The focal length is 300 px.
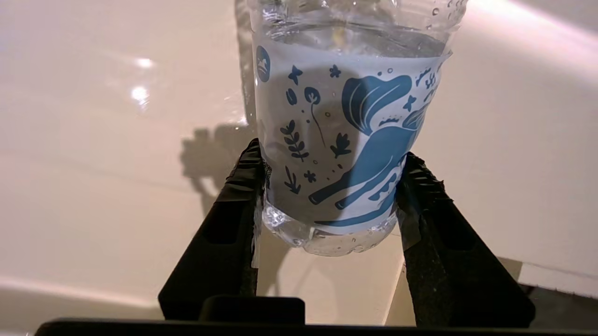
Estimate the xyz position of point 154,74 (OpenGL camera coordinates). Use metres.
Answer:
(-0.096, 0.062, -0.196)

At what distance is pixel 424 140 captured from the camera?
0.218 meters

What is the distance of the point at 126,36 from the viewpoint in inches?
7.54

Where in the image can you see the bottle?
(343, 140)

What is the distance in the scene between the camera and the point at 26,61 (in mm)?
187

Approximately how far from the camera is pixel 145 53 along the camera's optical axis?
19.4 cm

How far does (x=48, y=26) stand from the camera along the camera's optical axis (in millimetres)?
186

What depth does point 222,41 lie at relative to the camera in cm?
19.8

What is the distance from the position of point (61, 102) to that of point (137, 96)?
47 millimetres

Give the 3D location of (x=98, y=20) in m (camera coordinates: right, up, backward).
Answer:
(-0.128, 0.094, -0.189)

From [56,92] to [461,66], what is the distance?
0.274 meters

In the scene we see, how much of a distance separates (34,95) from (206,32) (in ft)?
0.380

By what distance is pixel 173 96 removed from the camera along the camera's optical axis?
19.8 cm

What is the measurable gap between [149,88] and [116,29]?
4.2 centimetres

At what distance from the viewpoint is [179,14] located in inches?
7.61
